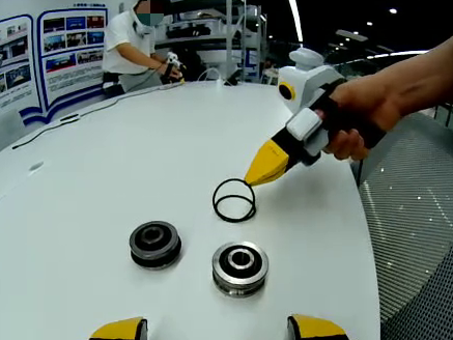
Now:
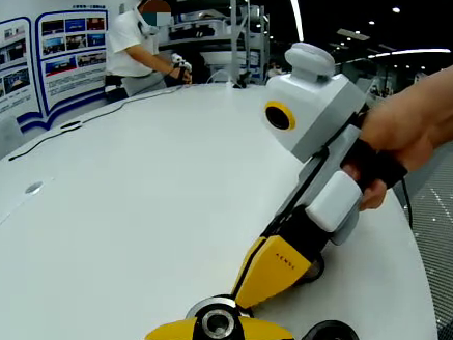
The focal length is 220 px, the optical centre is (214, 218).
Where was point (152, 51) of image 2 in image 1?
[148, 49]
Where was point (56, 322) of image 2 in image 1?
[45, 250]
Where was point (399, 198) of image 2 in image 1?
[355, 173]
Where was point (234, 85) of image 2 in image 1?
[225, 82]
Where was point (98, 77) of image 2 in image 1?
[97, 74]
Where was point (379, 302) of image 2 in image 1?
[305, 243]
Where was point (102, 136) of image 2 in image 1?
[96, 126]
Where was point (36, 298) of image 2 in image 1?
[32, 236]
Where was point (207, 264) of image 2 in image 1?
[160, 208]
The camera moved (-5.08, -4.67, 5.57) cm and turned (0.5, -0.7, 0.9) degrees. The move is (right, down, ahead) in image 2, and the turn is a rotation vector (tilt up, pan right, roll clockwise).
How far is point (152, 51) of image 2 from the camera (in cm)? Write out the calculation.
Match in image 1: (148, 49)
Lens distortion: too large to triangulate
Depth by eye ≈ 119.8 cm
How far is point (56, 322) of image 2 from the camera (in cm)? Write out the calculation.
Match in image 1: (45, 250)
Lens distortion: too large to triangulate
Depth by eye ≈ 13.0 cm
